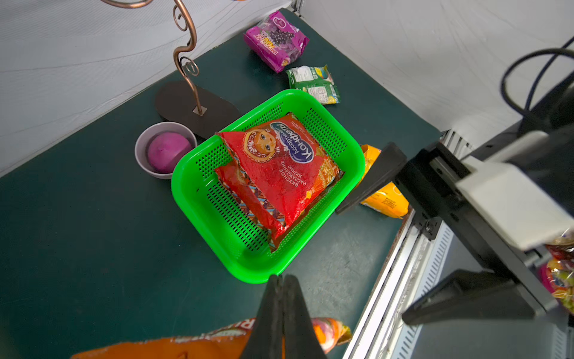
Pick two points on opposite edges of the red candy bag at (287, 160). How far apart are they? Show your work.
True size ~ 21.0 cm
Opposite edges: (238, 197), (315, 140)
Apparent size = sqrt((315 - 238)**2 + (197 - 140)**2) = 96 px
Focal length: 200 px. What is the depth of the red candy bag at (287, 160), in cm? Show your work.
Distance = focal length * true size / apparent size = 200 * 21.0 / 96 = 43.8 cm
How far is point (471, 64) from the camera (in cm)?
57.6
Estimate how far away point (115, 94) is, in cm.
46.6
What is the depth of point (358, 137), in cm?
60.9
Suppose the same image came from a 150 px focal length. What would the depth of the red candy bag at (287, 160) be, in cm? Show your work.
Distance = focal length * true size / apparent size = 150 * 21.0 / 96 = 32.8 cm
